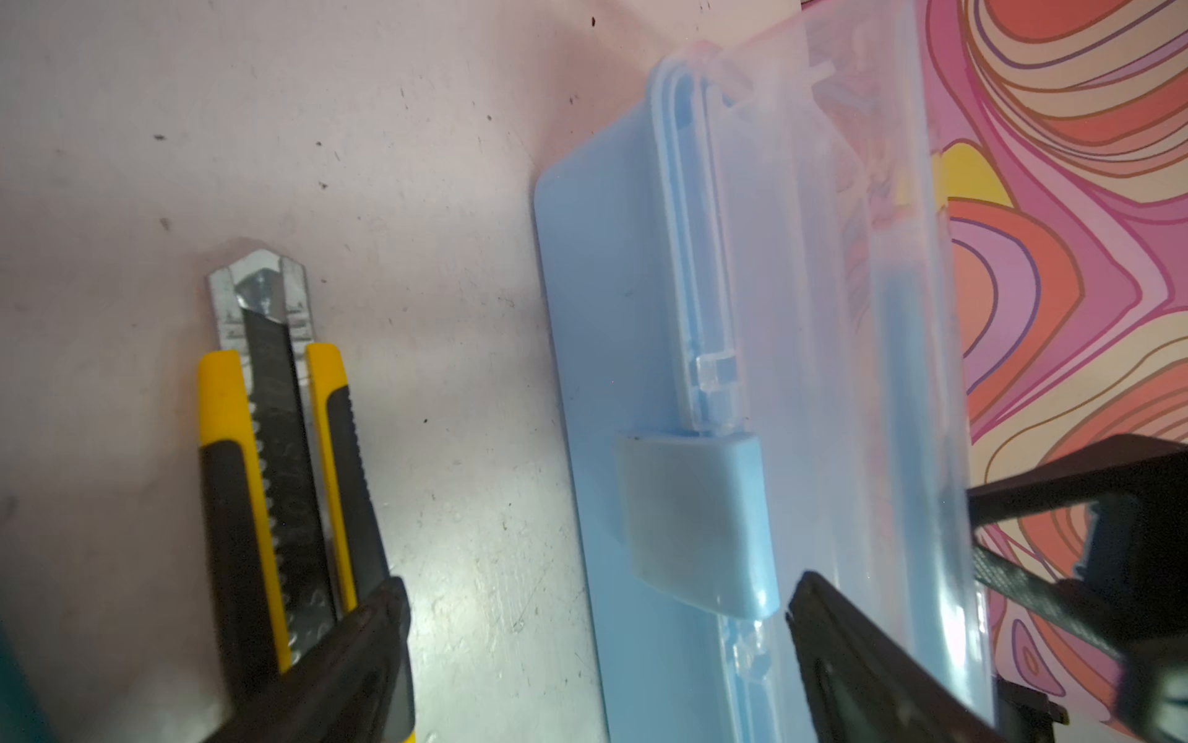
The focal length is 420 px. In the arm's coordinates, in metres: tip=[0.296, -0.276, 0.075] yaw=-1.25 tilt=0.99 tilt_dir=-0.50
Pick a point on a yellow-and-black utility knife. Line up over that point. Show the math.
Yellow-and-black utility knife: pixel (299, 561)
Going straight down, the gripper lands at: (443, 550)
Error right in the image ≈ -0.043 m
Error up in the image ≈ 0.008 m (measured parallel to the ground, though from here the point appears below the landing spot)
Image right, in the arm's axes = (cos(yaw), sin(yaw)) = (cos(-1.25), sin(-1.25)) = (0.315, -0.949)
Image up, in the arm's axes = (-sin(yaw), cos(yaw)) = (0.949, 0.315)
Move = error right × image right + error up × image up = -0.043 × (0.315, -0.949) + 0.008 × (0.949, 0.315) = (-0.006, 0.043) m
New position = tip + move = (0.296, -0.276) + (-0.006, 0.043) = (0.290, -0.233) m
Length of the move = √((-0.006)² + 0.043²) = 0.043 m
Lined up before the move (within 0.02 m)? 0.043 ≥ 0.02, so no
